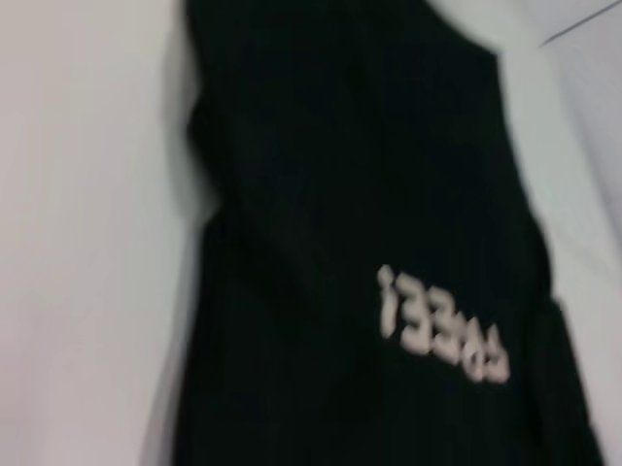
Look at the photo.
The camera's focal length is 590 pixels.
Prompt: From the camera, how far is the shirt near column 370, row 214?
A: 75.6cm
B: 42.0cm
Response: B: 42.0cm

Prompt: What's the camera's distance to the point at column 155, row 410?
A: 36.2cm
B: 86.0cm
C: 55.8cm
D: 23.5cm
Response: D: 23.5cm

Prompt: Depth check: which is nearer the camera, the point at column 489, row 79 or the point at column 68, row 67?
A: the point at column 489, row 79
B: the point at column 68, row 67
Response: B: the point at column 68, row 67

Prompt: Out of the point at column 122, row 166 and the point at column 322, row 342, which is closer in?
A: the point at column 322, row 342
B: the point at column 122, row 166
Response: B: the point at column 122, row 166

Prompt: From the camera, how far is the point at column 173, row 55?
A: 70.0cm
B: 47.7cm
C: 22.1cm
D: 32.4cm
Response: D: 32.4cm

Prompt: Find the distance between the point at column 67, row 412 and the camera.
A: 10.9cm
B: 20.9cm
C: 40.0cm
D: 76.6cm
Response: B: 20.9cm

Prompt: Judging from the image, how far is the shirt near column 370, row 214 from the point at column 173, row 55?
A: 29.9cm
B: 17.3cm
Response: B: 17.3cm

